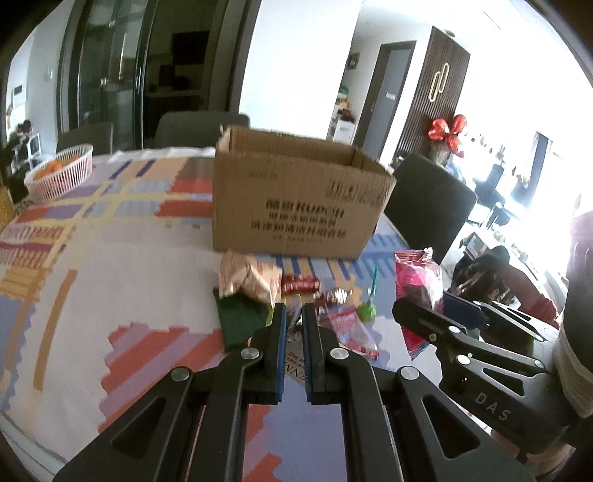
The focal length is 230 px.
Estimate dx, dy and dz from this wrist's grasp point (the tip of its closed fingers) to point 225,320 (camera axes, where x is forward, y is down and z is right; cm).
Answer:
(10.4, 4.0, -7.5)

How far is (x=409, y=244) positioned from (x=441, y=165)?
7.542ft

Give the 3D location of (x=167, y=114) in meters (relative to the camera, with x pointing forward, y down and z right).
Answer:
(0.650, -0.521, -0.480)

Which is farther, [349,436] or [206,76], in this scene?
[206,76]

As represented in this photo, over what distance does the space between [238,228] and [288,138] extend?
7.18 inches

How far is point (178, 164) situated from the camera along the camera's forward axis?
53.6cm

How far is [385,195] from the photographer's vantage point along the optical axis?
28.1cm

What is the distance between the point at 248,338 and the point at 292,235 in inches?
5.97

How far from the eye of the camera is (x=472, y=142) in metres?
2.107

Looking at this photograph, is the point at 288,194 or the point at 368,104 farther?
the point at 368,104

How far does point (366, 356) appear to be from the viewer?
0.753 ft

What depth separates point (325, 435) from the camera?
16.6 cm

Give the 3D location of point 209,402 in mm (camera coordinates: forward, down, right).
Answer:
(49, 41, -23)

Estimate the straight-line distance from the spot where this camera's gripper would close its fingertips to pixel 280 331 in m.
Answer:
0.043

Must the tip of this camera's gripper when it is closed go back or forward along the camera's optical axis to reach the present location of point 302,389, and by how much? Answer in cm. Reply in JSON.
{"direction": "forward", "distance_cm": 7.1}

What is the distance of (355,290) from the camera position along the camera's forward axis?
0.321 metres

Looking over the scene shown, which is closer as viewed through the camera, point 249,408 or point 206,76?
point 249,408

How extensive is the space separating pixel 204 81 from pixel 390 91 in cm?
273.7

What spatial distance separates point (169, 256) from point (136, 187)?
0.872ft

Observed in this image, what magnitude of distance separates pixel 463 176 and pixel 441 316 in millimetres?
3737

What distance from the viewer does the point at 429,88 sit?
1689 mm

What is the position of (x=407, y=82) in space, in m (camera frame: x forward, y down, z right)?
(1.859, -1.983, 1.319)

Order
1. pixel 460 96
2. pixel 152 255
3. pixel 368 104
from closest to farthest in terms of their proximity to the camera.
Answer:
pixel 152 255 → pixel 460 96 → pixel 368 104

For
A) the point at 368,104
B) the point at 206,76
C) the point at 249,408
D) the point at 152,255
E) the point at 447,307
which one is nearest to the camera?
the point at 447,307

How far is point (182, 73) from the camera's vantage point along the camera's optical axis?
228.7 centimetres

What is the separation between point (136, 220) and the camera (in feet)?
1.107

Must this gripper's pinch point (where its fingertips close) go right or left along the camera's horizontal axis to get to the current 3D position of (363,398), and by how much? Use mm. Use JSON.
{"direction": "right", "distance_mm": 19}
